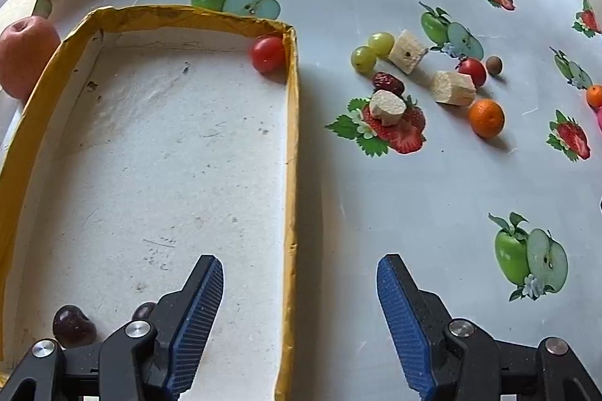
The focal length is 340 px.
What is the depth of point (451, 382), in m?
0.061
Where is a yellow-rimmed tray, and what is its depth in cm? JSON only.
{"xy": [291, 154], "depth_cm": 21.0}
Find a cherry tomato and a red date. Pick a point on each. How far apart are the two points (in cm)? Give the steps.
Cherry tomato: at (269, 54), depth ≈ 26.3 cm
Red date: at (388, 82), depth ≈ 28.5 cm
Difference across the image ≈ 10.3 cm
Depth difference = 28.5 − 26.3 = 2.2 cm
Total distance = √(difference across the image² + depth difference²) = √(10.3² + 2.2²) = 10.5 cm
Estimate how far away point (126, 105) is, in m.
0.247
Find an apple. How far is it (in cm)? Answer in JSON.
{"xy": [26, 54], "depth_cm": 20.0}
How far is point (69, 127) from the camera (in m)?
0.227
